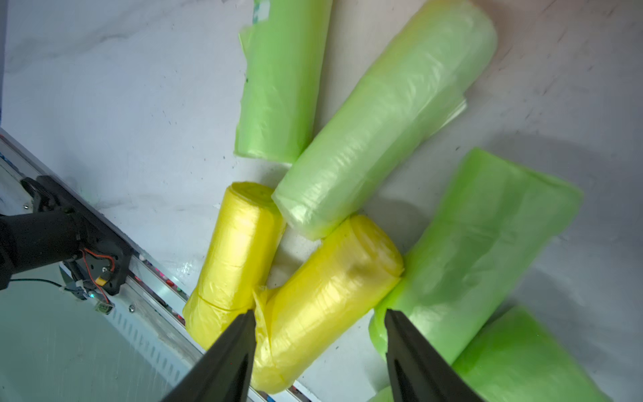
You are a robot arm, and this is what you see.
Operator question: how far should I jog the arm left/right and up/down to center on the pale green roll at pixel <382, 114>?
1.3 inches to the right and 2.8 inches up
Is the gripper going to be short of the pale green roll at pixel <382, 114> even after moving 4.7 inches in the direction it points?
no
